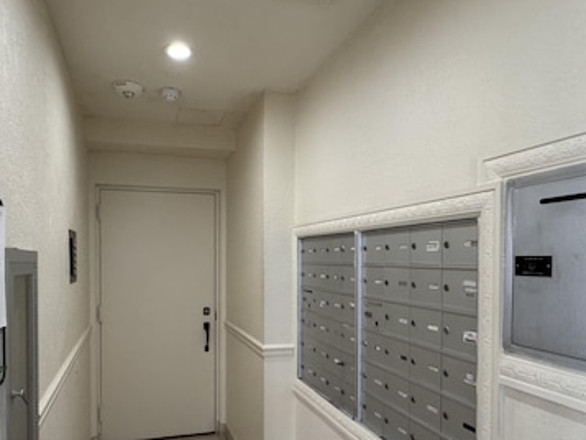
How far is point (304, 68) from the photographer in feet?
7.65

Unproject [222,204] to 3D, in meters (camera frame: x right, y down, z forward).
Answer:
(-0.61, -0.11, 3.54)

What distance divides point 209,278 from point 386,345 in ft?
6.88

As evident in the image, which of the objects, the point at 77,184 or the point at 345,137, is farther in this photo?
the point at 77,184

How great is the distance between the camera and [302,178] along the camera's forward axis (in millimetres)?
2464

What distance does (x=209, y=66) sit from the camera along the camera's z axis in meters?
2.26

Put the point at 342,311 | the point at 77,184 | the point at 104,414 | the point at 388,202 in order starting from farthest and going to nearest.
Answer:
the point at 104,414 → the point at 77,184 → the point at 342,311 → the point at 388,202

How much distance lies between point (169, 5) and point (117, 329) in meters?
2.42

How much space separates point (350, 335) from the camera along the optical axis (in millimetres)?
1908

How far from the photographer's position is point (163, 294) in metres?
3.32

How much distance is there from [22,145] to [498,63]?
4.56 feet

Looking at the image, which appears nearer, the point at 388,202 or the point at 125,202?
the point at 388,202

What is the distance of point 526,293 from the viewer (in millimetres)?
1102

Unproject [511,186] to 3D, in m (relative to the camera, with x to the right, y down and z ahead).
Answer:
(0.56, -0.08, 1.17)

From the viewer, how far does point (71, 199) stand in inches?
87.9

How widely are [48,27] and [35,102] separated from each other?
1.48ft

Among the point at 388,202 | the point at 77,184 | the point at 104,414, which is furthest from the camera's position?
the point at 104,414

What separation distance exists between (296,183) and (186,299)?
1.50 m

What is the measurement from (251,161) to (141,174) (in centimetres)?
105

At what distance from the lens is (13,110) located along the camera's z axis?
117cm

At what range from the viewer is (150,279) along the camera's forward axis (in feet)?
10.8

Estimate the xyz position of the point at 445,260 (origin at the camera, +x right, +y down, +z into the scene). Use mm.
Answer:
(477, 140, 1388)

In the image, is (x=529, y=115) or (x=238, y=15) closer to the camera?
(x=529, y=115)
